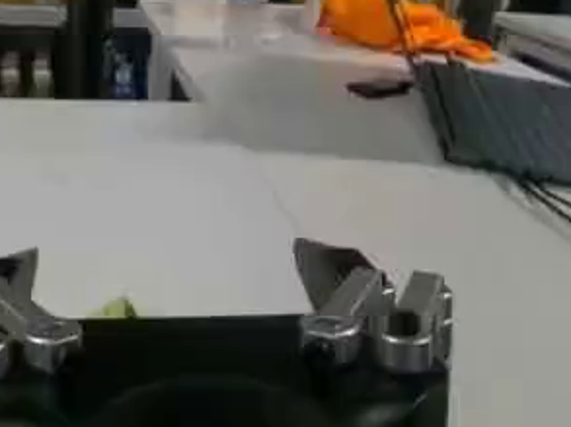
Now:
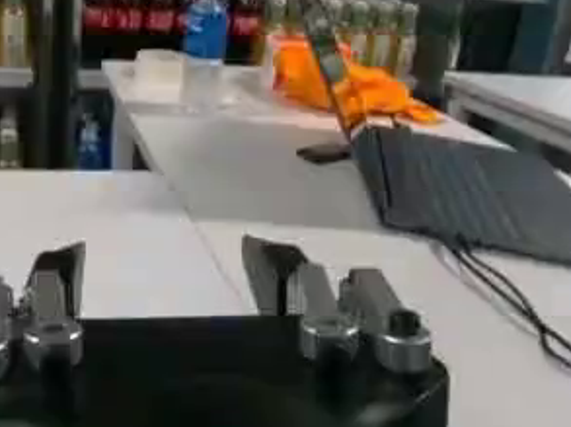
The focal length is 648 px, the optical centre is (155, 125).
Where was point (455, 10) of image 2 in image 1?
out of view
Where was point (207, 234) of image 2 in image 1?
[264, 166]
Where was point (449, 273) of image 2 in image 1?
[519, 208]
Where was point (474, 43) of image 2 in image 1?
out of view
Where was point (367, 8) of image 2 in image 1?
out of view
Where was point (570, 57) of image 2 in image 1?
out of view
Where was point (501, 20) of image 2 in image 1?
out of view
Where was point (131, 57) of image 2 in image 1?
out of view
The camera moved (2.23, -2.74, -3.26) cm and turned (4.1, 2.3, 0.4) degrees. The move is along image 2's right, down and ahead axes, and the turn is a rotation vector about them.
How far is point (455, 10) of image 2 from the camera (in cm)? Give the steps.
Match in image 1: out of view, so can't triangulate
Depth ≈ 157.8 cm
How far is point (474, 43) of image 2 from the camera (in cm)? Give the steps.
Match in image 1: out of view, so can't triangulate
Depth ≈ 266.0 cm
